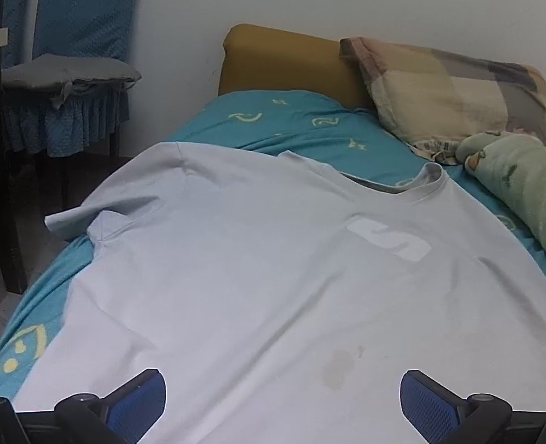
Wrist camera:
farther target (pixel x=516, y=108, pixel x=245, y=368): pixel x=516, y=108
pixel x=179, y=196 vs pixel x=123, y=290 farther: pixel x=179, y=196
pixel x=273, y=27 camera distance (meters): 1.15
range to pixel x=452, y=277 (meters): 0.41
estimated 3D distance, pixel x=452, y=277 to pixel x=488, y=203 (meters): 0.42
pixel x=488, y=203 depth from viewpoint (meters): 0.74
